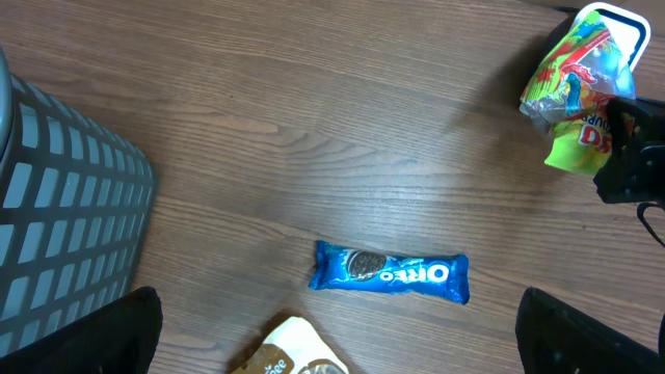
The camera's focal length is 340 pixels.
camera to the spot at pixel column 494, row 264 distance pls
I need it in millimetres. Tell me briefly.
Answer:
That's 443 mm.
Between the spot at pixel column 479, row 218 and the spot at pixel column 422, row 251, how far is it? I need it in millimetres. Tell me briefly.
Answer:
roughly 89 mm
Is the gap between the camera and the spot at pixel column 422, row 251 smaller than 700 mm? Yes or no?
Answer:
yes
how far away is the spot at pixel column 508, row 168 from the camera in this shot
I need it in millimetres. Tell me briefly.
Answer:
Approximately 453 mm.
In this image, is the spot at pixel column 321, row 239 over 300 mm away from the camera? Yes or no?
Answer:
yes
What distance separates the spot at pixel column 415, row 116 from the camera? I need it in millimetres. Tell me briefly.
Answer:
Roughly 451 mm.
